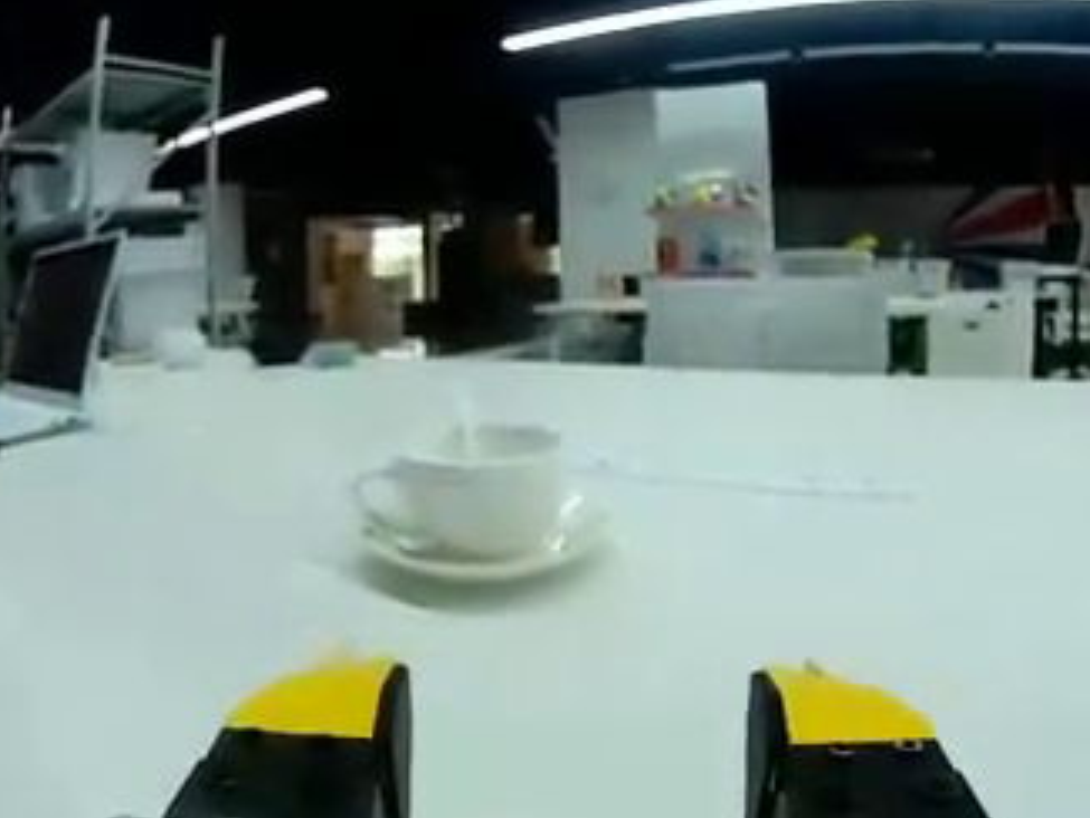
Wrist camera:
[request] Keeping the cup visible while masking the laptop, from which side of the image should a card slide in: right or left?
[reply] left
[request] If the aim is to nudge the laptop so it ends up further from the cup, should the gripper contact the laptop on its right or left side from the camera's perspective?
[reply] right
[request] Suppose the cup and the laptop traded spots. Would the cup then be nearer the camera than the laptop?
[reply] no
